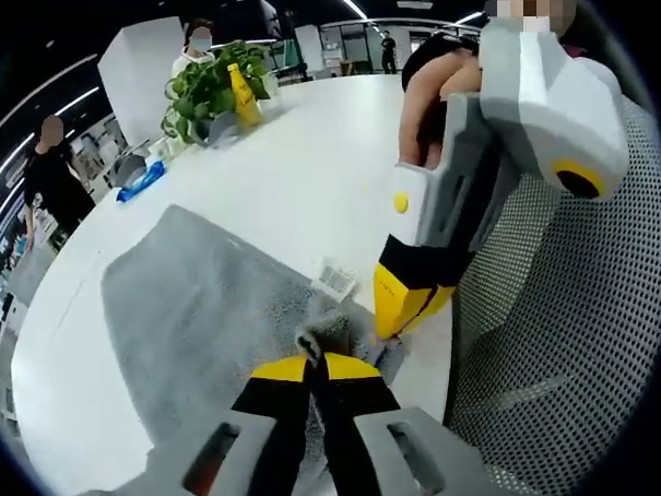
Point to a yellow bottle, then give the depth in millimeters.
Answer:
(243, 93), 496 millimeters

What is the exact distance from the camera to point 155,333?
0.536 ft

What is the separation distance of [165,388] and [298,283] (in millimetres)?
149

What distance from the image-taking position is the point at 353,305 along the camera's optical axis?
0.16 meters

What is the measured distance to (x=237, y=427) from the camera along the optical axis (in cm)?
4.9

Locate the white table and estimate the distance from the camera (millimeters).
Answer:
(310, 169), 319 millimeters

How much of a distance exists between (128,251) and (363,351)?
0.37m

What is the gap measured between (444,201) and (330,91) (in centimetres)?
99.6

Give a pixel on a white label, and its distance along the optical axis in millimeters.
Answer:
(334,276), 180 millimeters

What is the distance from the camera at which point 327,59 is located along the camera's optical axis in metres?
4.93

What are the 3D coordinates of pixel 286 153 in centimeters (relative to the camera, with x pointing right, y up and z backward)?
(-7.6, 16.7, -38.0)

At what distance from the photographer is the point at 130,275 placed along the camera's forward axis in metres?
0.23

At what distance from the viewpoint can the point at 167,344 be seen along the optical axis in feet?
0.50

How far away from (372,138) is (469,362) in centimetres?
37.2

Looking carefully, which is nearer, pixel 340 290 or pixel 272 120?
pixel 340 290

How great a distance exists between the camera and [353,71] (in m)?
4.94

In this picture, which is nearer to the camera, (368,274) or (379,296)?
(379,296)

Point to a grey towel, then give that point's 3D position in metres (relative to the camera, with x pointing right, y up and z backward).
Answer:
[196, 300], at (-0.124, -0.049, -0.184)

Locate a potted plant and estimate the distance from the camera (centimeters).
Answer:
[207,87], 45.9 centimeters

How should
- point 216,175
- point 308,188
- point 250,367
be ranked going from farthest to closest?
point 216,175
point 308,188
point 250,367

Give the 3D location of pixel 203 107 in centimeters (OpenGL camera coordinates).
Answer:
(-34.8, 39.2, -48.3)

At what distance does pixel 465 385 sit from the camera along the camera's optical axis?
111mm
